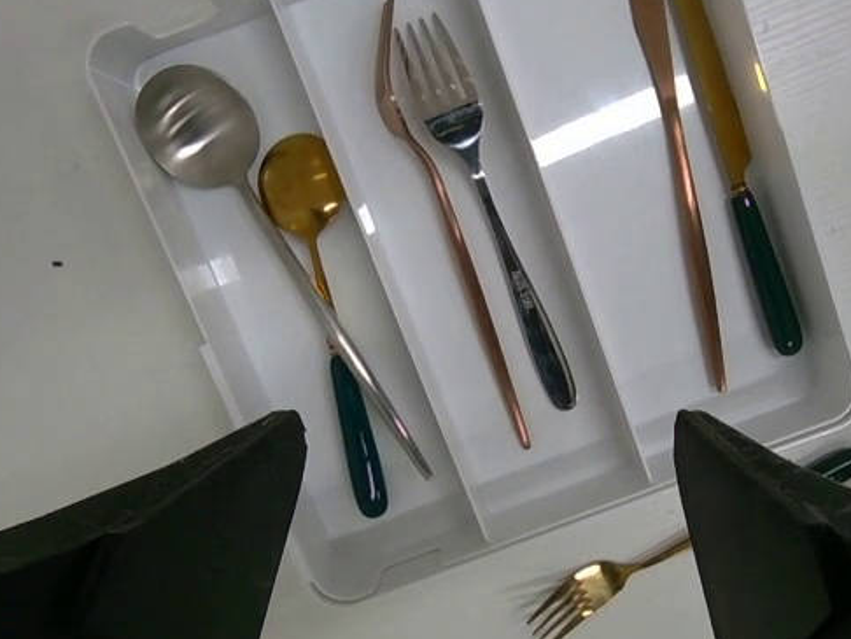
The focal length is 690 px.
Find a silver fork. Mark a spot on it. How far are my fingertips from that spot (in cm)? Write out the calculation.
Where the fingertips would meet: pixel (484, 426), depth ≈ 14.9 cm
Silver fork: pixel (445, 95), depth ≈ 30.1 cm
Ahead = object depth − fingertip depth = 30.1 − 14.9 = 15.2 cm
Right of the fingertips ≈ -2.3 cm
Down from the fingertips ≈ -12.9 cm
Total distance = √(ahead² + right² + down²) = √(15.2² + (-2.3)² + (-12.9)²) = 20.1 cm
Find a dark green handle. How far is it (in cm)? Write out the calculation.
Location: (776, 301)
Edges: (738, 190), (793, 354)
Span in pixels = √((793 − 738)² + (354 − 190)²) = 173 px
Actual span ≈ 8.3 cm
Distance from the camera = focal length × actual span / span in pixels = 690 × 8.3 / 173 = 33.1 cm
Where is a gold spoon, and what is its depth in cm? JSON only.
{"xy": [302, 188], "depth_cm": 30.7}
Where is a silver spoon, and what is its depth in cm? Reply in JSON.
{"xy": [196, 126], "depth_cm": 29.0}
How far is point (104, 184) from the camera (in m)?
0.316
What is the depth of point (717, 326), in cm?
33.0
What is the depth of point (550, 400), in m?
0.334
